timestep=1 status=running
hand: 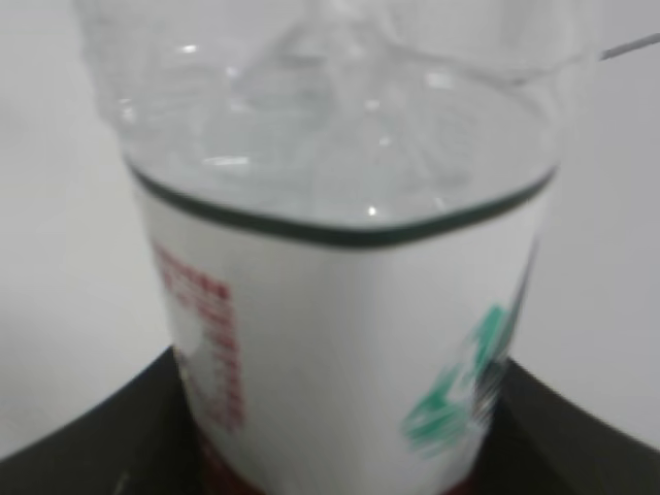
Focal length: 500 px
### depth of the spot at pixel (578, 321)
28.1 cm

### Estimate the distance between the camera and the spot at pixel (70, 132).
30.1 cm

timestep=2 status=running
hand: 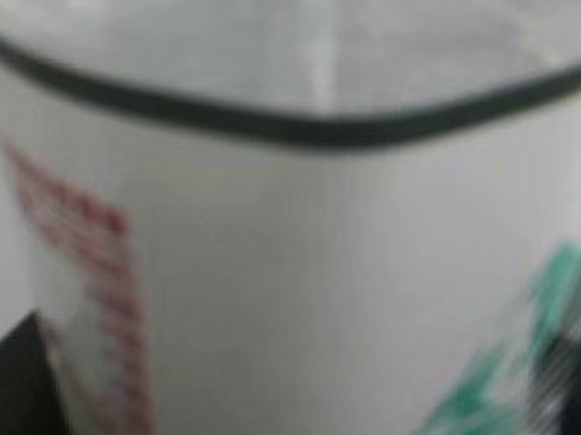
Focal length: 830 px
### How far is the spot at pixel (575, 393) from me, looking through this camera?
8.1 cm

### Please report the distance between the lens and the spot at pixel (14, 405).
8.1 cm

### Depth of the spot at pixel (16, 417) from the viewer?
7.9 cm

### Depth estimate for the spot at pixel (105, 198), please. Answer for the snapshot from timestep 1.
31.0 cm

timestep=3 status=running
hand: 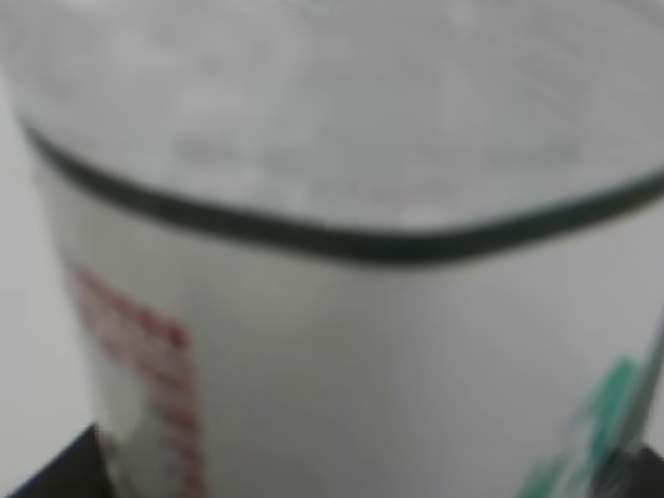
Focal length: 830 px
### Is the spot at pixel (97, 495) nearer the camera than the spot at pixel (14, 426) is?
yep

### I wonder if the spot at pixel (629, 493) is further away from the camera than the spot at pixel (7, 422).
nope

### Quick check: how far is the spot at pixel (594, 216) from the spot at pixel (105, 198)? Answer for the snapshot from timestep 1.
29.1 cm

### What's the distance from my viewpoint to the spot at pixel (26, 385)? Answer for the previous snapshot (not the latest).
8.4 cm

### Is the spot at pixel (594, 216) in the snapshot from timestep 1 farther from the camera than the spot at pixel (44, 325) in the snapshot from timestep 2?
yep

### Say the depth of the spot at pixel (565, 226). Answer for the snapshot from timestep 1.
29.9 cm

